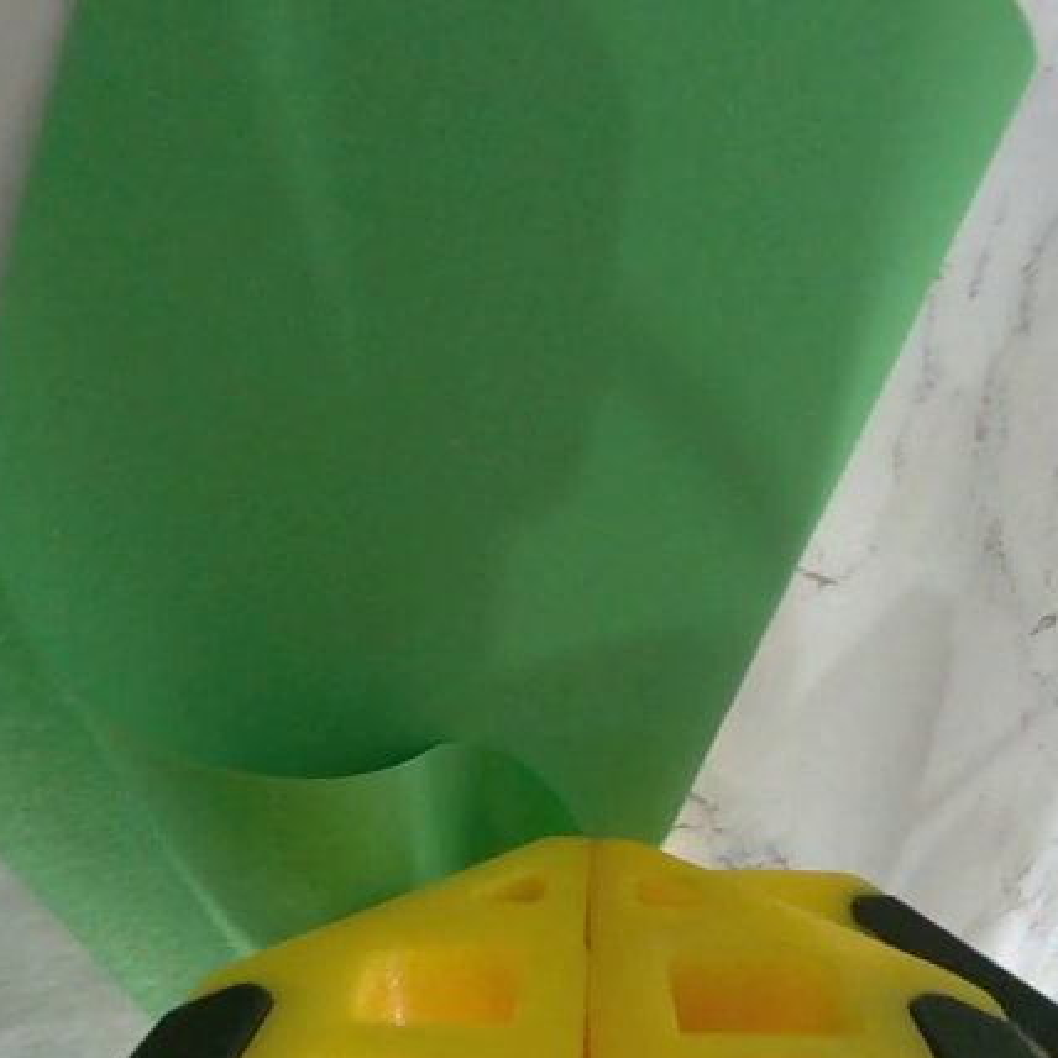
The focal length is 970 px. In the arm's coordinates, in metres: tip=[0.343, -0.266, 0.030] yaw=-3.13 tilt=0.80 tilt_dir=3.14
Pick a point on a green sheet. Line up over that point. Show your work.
Green sheet: at (448, 339)
Going straight down, the gripper lands at: (480, 807)
Gap right in the image ≈ 0.001 m
Gap up in the image ≈ 0.050 m
Image right, in the arm's axes = (cos(yaw), sin(yaw)) = (cos(-3.13), sin(-3.13)) = (-1.000, -0.012)
Image up, in the arm's axes = (-sin(yaw), cos(yaw)) = (0.012, -1.000)
Move = gap right * image right + gap up * image up = 0.001 * (-1.000, -0.012) + 0.050 * (0.012, -1.000) = (0.000, -0.050) m
Goal = tip + move = (0.343, -0.266) + (0.000, -0.050) = (0.343, -0.316) m
Distance to move = sqrt(0.000^2 + (-0.050)^2) = 0.050 m
Lined up before moving (within 0.02 m)? 0.050 >= 0.02, so no
